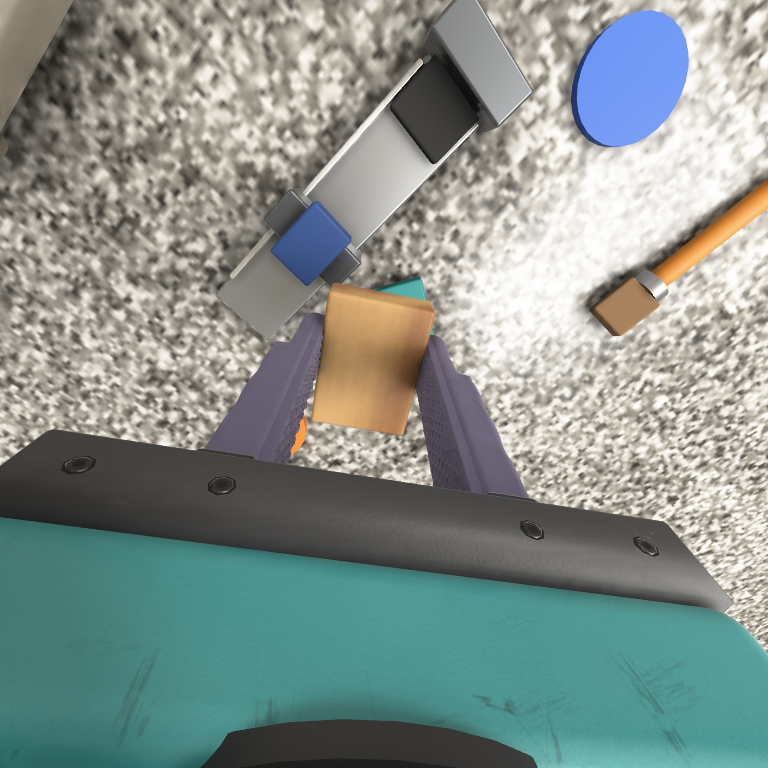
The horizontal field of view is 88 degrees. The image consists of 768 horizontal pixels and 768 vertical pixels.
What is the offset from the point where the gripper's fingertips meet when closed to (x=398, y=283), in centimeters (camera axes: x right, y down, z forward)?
(1.7, -5.5, 8.8)

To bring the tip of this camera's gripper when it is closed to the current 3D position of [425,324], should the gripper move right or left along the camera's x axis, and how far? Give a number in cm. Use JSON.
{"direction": "right", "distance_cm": 2.6}

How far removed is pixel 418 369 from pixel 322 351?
0.155 ft

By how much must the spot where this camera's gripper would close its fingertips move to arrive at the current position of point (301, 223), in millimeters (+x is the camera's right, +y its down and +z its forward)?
(-41, -72, 18)

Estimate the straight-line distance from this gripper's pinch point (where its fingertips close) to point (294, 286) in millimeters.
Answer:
110

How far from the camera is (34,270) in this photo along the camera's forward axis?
0.945 feet

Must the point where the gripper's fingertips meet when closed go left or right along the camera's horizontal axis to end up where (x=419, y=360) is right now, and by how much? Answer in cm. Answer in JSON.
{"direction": "right", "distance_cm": 2.3}

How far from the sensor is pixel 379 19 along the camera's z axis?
23.1 cm

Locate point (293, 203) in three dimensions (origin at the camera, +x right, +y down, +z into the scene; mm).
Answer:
(-54, -108, 234)

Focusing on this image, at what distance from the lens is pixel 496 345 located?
33.0cm

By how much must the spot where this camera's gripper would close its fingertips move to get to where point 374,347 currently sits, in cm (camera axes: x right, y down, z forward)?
(0.2, 0.3, -2.1)

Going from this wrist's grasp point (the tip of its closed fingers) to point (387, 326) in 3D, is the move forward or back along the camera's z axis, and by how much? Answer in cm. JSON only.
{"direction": "back", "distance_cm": 2.5}

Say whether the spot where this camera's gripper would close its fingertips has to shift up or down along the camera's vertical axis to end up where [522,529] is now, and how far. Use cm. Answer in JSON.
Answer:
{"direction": "down", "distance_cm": 4.8}

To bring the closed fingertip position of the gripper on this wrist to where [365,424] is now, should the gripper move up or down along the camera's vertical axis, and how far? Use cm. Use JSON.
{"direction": "down", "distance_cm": 4.2}

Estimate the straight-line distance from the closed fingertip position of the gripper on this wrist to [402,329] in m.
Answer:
0.03

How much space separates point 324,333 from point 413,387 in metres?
0.05

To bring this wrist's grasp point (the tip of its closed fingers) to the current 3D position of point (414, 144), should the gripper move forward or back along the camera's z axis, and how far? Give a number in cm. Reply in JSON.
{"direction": "forward", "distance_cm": 4.0}

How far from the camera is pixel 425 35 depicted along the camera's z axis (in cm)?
23.6

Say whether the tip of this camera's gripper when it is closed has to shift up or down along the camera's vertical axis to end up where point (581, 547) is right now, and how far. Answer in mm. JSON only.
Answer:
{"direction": "down", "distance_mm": 51}

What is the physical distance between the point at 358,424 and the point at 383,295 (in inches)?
2.66
